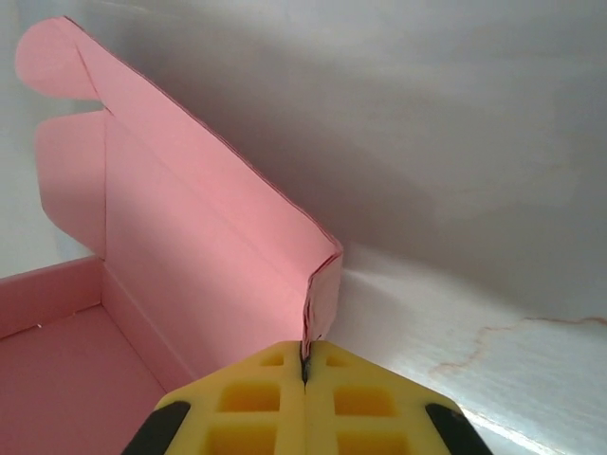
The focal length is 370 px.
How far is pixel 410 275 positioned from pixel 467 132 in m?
0.041

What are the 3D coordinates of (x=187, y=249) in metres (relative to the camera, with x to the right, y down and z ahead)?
(-0.049, 0.010, 0.160)

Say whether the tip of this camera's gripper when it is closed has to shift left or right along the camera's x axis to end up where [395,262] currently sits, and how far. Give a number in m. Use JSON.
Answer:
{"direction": "right", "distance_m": 0.026}

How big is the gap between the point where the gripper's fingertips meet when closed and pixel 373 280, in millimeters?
33

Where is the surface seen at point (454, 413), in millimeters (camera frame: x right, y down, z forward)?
(25, 30, 60)

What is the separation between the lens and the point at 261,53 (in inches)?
4.70

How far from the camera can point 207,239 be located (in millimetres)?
148

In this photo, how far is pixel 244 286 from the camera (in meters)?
0.139

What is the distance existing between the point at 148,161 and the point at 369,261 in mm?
109

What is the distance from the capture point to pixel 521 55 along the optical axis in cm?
7.8

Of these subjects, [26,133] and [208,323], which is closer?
[208,323]

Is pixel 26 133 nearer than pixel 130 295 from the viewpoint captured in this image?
No

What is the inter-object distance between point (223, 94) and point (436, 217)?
8.6 cm

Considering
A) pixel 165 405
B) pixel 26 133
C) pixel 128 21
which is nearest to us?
pixel 165 405

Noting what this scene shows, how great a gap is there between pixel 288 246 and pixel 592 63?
8.1 cm

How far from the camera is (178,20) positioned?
14.0cm

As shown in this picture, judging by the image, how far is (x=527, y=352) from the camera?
0.296ft

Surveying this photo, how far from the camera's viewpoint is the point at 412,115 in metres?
0.095

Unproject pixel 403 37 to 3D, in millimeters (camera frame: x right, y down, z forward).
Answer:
(25, -47, 91)

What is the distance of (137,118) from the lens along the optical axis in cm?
14.4

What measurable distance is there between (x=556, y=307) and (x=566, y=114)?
1.68 inches

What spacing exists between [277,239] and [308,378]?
0.164 feet

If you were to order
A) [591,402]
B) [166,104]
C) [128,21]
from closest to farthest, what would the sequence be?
[591,402], [166,104], [128,21]

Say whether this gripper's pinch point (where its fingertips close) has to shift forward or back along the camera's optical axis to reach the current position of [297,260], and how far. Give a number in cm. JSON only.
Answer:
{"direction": "forward", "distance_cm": 1.7}

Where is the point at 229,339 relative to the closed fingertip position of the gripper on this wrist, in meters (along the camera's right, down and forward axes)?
(-0.031, 0.014, 0.062)

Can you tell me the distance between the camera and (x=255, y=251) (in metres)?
0.128

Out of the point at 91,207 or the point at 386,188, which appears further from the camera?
the point at 91,207
